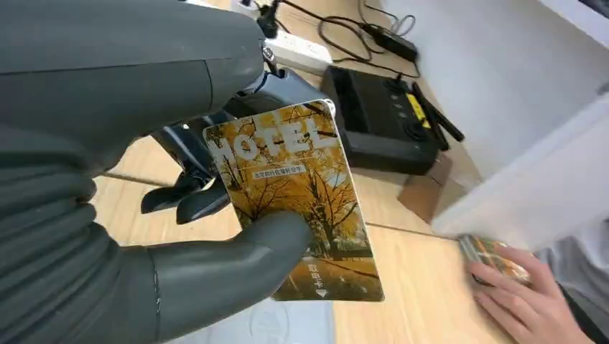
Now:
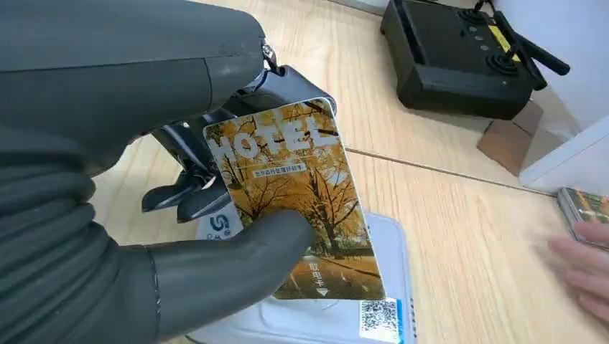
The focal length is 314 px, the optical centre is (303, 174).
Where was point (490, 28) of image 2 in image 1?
[408, 96]
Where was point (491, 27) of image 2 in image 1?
[408, 96]
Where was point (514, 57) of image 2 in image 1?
[425, 124]
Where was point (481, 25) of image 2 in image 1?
[400, 93]
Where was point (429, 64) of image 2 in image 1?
[358, 130]
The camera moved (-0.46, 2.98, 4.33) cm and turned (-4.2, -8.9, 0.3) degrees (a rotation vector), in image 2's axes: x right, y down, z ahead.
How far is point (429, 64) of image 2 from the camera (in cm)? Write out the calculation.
Same point in image 1: (358, 130)
Lens distortion: small
With the camera's turn undone = (358, 130) rotated by (4.2, 8.9, -0.3) degrees = (411, 103)
Shift in y = 103 - 64 = 39 px
Pixels from centre = 103 - 174 = -71 px
Depth = (focal length * move down - pixels from centre * move ahead) / shift = (314 * 2.98 - (-71) * 4.33) / 39 = (935.72 - (-307.43)) / 39 = 1243.15 / 39 = 31.9 cm
